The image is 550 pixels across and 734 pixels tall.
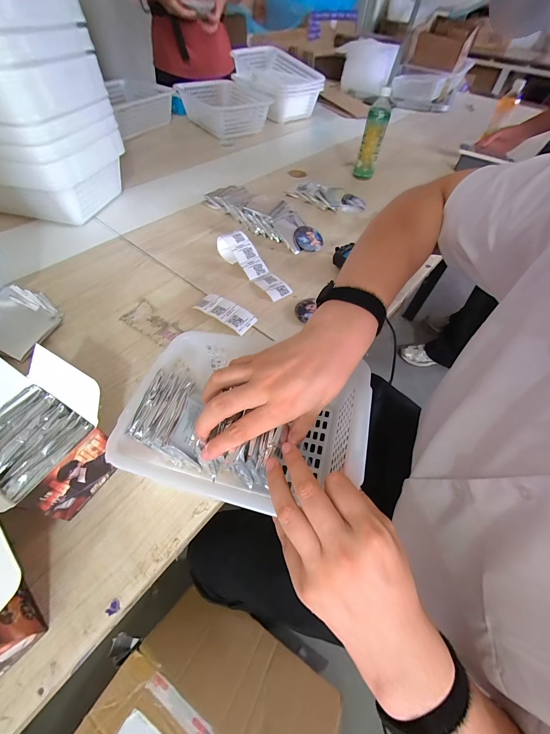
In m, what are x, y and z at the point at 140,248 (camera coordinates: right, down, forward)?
(-0.307, -0.269, 0.650)

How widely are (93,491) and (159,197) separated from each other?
0.817 metres

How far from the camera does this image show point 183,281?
1.946 ft

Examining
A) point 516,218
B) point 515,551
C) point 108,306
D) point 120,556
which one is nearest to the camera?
point 515,551

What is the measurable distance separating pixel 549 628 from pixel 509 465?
11.6 centimetres

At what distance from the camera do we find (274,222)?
66.2cm

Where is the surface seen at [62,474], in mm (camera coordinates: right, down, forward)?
(-214, 108, 288)

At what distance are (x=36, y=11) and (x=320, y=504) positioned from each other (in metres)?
0.863

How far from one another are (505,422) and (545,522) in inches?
3.46

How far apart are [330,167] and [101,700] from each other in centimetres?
151.0

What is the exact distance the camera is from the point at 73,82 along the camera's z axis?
1.832 feet

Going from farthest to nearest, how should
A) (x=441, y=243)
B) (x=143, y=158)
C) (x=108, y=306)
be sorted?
(x=143, y=158)
(x=108, y=306)
(x=441, y=243)

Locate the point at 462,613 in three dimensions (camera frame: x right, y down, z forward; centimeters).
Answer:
(18.7, 24.5, 28.4)

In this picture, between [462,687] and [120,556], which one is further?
[120,556]

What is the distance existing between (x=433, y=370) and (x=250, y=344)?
1.216 m

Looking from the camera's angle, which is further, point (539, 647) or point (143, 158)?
point (143, 158)

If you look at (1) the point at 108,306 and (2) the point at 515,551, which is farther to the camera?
(1) the point at 108,306

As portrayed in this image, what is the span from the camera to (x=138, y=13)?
1229mm

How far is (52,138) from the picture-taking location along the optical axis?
1.750 ft

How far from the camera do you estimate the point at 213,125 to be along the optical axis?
105.6 centimetres

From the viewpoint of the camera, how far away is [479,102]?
5.457 feet

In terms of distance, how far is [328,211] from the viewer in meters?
0.784

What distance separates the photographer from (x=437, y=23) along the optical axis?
1.621 m
